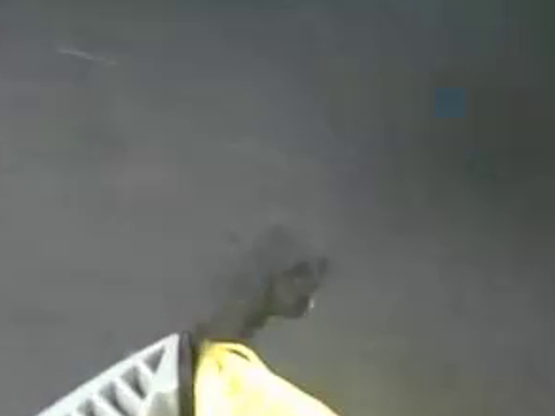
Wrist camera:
Input: Find the depth of pixel (x=508, y=126). Use cm. No need to be exact.
Output: 21
Input: Please report the distance between the lens and pixel (x=295, y=29). Use cm. No need to be exact.
Output: 21
Input: What is the depth value of pixel (x=312, y=133) (cm)? No need to be exact.
Output: 21
Input: does the camera sit more than 54 cm from pixel (x=10, y=335)
Output: No
